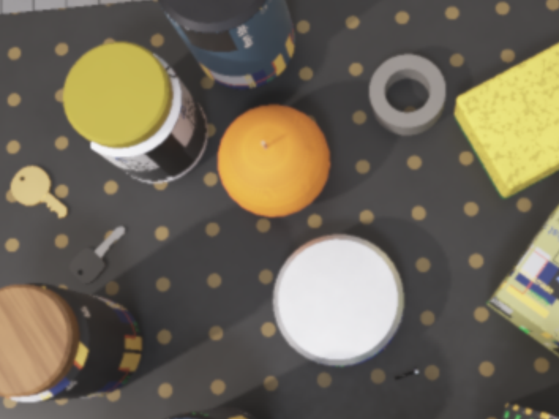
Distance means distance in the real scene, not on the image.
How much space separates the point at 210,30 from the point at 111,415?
26.8 cm

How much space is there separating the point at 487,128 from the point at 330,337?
0.170 m

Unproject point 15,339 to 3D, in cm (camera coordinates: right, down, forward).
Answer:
(-14.5, 7.1, 47.2)

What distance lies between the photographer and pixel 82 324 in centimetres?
48.6

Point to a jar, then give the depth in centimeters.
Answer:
(51, 343), 46.8 centimeters

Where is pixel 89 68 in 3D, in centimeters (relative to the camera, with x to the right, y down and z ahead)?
(-11.6, -8.7, 52.4)

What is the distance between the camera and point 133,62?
52.1 cm

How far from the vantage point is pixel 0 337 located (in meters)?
0.473

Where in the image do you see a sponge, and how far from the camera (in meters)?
[551, 111], 0.535 meters

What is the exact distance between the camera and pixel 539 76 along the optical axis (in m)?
0.541

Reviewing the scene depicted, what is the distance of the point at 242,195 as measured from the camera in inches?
21.31

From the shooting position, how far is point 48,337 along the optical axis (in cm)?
46.9

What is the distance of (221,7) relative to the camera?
506mm

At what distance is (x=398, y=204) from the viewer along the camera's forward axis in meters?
0.577
